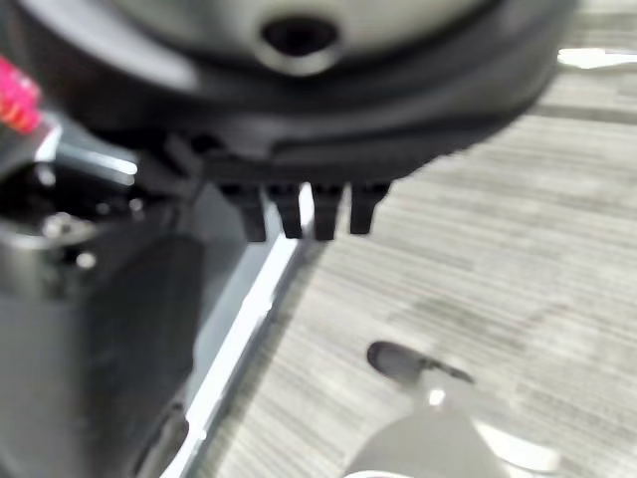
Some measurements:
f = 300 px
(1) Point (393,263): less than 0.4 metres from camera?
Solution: No
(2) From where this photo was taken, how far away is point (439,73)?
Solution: Roughly 0.050 metres
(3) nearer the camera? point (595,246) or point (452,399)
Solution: Point (452,399)
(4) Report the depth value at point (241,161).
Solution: Roughly 0.071 metres
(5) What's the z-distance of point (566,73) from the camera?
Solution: Roughly 0.643 metres
